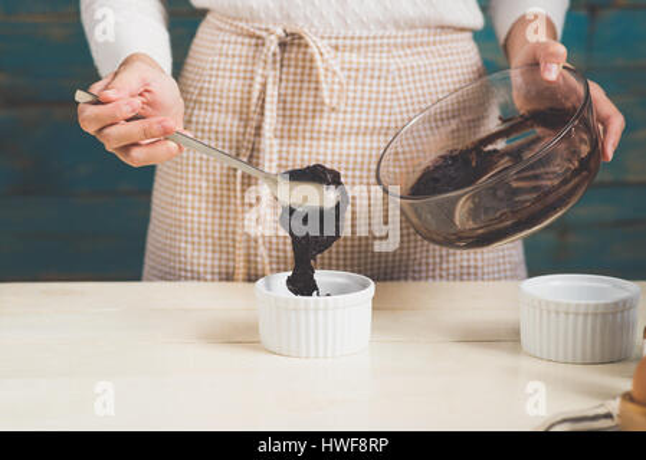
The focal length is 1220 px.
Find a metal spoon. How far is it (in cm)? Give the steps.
Pixel: (269, 178)
Endpoints: (76, 92), (335, 204)
Apparent size = sqrt((335 - 76)^2 + (204 - 92)^2) = 282 px
Real size ≈ 23.3 cm
Distance from the camera = focal length * real size / apparent size = 1220 * 23.3 / 282 = 100.8 cm
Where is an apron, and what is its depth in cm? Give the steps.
Pixel: (297, 131)
Endpoints: (153, 194), (481, 74)
Apparent size = sqrt((481 - 153)^2 + (194 - 74)^2) = 349 px
Real size ≈ 34.0 cm
Distance from the camera = focal length * real size / apparent size = 1220 * 34.0 / 349 = 118.9 cm
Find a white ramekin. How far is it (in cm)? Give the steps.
Pixel: (315, 315)
Endpoints: (259, 319), (371, 311)
Apparent size = sqrt((371 - 259)^2 + (319 - 311)^2) = 112 px
Real size ≈ 8.9 cm
Distance from the camera = focal length * real size / apparent size = 1220 * 8.9 / 112 = 96.9 cm
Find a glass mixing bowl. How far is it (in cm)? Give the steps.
Pixel: (495, 158)
Endpoints: (400, 201), (593, 112)
Apparent size = sqrt((593 - 400)^2 + (201 - 112)^2) = 213 px
Real size ≈ 17.7 cm
Distance from the camera = focal length * real size / apparent size = 1220 * 17.7 / 213 = 101.4 cm
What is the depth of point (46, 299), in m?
1.097
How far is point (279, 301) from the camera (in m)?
0.963
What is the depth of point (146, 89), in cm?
109.9
